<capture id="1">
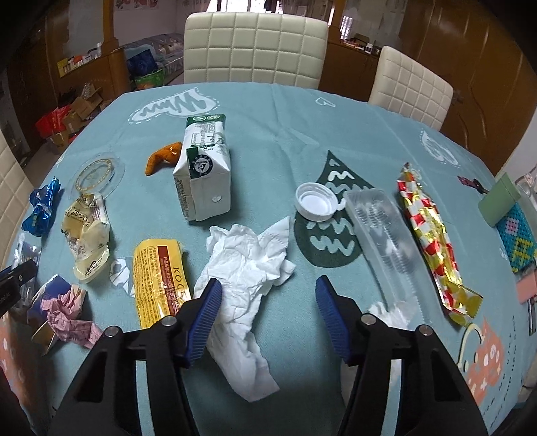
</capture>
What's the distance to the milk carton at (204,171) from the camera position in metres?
0.124 m

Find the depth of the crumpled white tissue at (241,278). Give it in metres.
0.129 m

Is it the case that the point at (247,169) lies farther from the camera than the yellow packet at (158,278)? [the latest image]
Yes

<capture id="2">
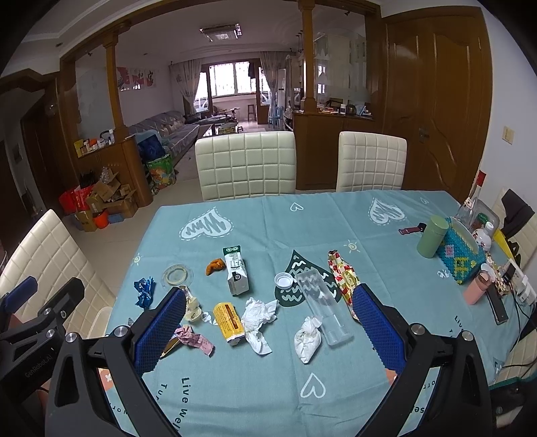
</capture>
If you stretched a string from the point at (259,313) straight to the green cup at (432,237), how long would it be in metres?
0.484 m

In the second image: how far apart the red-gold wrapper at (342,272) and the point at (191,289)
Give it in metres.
0.342 m

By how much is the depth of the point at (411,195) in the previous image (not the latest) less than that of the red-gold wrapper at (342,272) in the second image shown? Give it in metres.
0.242 m

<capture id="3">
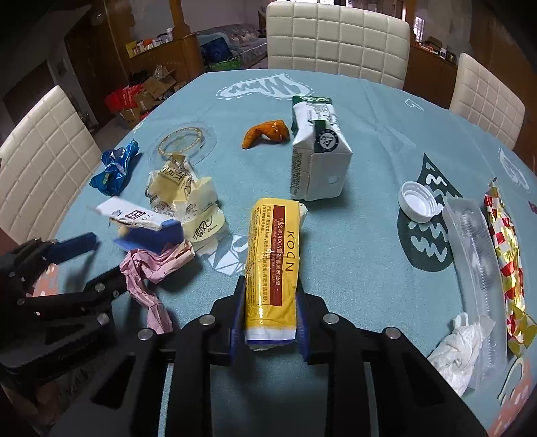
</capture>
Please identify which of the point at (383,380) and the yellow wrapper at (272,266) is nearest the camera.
The point at (383,380)

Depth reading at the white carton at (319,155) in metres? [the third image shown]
0.117 m

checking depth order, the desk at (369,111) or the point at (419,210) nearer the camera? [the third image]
The point at (419,210)

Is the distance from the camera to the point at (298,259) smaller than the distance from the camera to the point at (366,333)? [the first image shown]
No

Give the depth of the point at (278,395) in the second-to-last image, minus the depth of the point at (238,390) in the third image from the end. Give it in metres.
0.160 m

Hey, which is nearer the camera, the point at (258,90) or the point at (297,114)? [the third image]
The point at (297,114)

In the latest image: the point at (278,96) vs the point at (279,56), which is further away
The point at (279,56)

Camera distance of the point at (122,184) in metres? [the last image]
0.197 m

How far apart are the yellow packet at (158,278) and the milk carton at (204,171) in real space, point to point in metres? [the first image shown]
0.074 m

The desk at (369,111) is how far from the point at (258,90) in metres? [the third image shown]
0.185 m

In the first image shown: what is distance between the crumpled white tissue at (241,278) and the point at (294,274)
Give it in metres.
0.043 m

